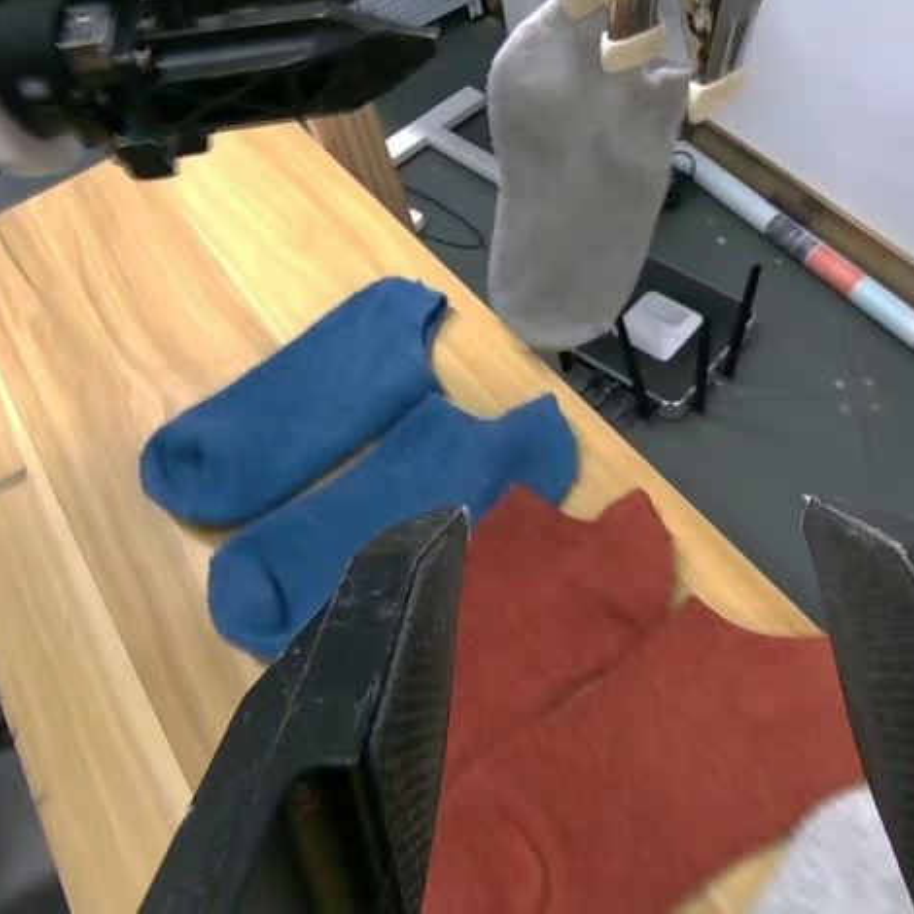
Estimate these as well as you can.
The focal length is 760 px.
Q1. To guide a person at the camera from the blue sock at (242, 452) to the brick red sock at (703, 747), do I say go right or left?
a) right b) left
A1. a) right

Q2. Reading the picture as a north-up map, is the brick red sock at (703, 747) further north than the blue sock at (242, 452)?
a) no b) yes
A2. a) no

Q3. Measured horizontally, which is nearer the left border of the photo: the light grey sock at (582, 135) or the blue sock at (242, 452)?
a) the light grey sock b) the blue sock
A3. b) the blue sock

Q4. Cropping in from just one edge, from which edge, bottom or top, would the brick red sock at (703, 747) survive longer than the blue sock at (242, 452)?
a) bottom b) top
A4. b) top

